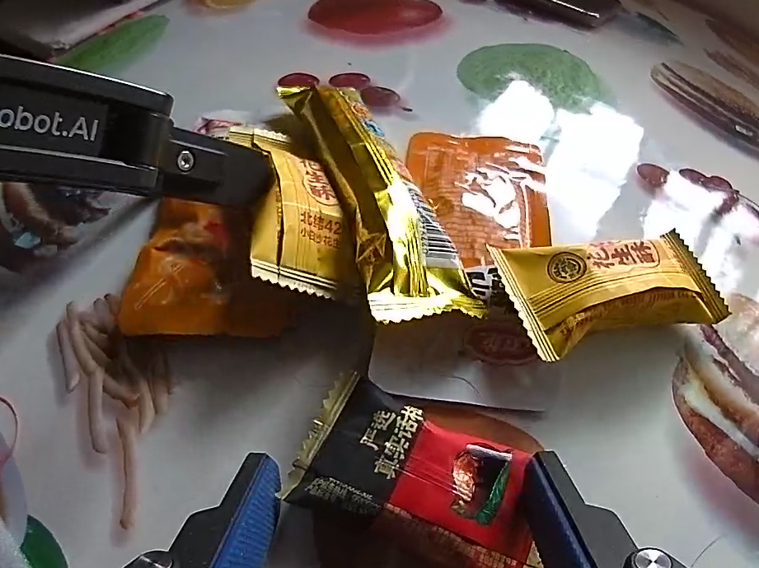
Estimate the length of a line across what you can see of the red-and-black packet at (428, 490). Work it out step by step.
True span ≈ 2.9 cm
Opposite edges: (404, 545), (455, 431)
Span in the image = sqrt((455 - 404)^2 + (545 - 431)^2) = 125 px
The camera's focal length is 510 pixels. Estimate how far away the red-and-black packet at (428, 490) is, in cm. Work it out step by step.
Distance from the camera = focal length * true span / span in the image = 510 * 2.9 / 125 = 11.8 cm
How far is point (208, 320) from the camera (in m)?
0.14
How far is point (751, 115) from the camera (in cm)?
24.9
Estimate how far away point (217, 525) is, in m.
0.09
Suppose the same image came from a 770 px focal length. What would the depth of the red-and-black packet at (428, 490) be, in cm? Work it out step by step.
Distance from the camera = focal length * true span / span in the image = 770 * 2.9 / 125 = 17.9 cm
